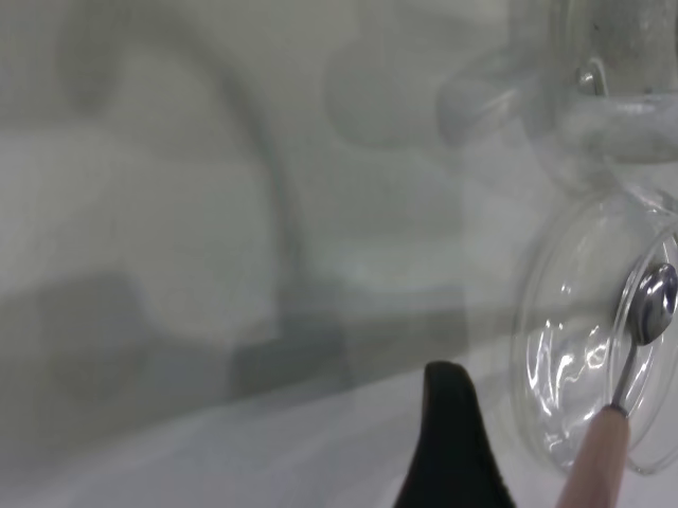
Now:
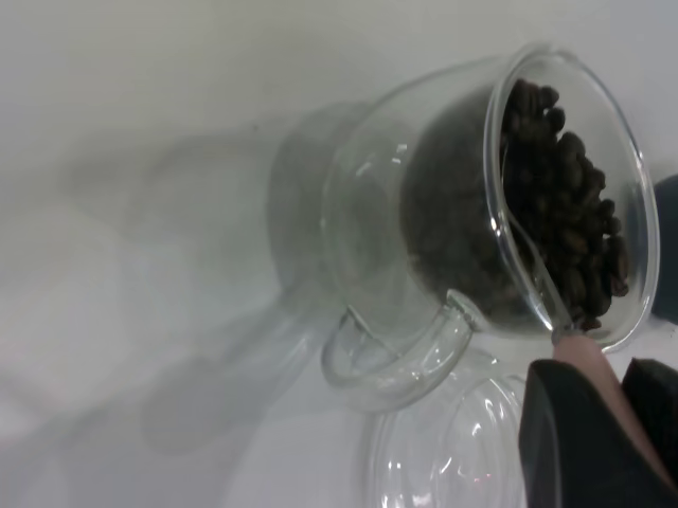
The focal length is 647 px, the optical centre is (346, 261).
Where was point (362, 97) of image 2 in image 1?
out of view
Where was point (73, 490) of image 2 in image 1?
[218, 114]
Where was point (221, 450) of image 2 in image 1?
[381, 173]
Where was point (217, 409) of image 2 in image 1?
[392, 120]
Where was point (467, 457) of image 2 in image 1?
[596, 336]
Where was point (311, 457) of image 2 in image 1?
[461, 242]
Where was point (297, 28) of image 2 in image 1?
out of view
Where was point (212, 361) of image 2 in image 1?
[405, 58]
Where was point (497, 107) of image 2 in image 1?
out of view
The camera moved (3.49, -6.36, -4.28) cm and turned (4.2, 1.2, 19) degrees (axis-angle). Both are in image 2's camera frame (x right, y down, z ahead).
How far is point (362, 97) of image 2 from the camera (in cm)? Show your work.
Same point in image 1: out of view, so can't triangulate
Depth by eye ≈ 24.3 cm
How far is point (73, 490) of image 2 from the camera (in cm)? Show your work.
Same point in image 1: (218, 114)
Lens distortion: small
Corrected for the turn = (218, 114) rotated by (-4.2, -1.2, -19) degrees = (173, 213)
Disparity in y = 213 − 490 = -277 px
Pixels from centre = 213 − 261 = -48 px
Depth = (focal length × move down − pixels from centre × move ahead) ÷ disparity = (647 × (-6.36) − (-48) × (-4.28)) ÷ (-277) = (-4114.92 − 205.44) ÷ (-277) = -4320.36 ÷ (-277) = 15.6 cm
